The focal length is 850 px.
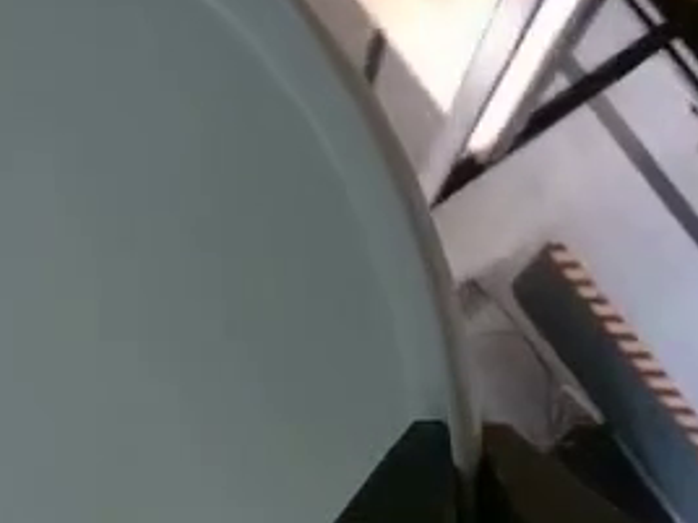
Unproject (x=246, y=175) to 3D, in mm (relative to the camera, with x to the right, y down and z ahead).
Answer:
(-14, -12, 120)

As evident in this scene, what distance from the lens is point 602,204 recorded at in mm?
2214

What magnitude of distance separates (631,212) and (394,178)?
214.6cm

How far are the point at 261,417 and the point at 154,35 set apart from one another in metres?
0.057

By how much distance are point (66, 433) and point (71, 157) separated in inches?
1.81

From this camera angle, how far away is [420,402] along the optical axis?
110 mm

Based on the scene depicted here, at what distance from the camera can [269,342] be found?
12.3 cm

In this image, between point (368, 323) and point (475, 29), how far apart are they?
218 millimetres

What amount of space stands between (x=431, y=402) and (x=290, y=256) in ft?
0.096

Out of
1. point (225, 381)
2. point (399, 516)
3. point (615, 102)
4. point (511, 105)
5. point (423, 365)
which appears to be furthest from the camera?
point (615, 102)

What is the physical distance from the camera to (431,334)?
0.339 ft

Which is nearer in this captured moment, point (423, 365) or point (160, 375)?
point (423, 365)

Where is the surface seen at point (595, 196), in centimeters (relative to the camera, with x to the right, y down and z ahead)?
(65.7, -17.1, 222.9)

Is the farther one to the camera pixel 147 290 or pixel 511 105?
pixel 511 105

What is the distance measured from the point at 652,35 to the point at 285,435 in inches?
13.38

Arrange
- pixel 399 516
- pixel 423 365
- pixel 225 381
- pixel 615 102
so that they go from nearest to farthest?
pixel 399 516, pixel 423 365, pixel 225 381, pixel 615 102

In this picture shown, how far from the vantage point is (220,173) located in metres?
0.123

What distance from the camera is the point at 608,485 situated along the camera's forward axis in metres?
2.886

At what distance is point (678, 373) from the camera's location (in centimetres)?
231.7

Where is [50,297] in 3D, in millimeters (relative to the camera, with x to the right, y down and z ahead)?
(-49, 6, 141)

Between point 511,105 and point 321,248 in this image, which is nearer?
point 321,248

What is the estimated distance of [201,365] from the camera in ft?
0.426

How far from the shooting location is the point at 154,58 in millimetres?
123
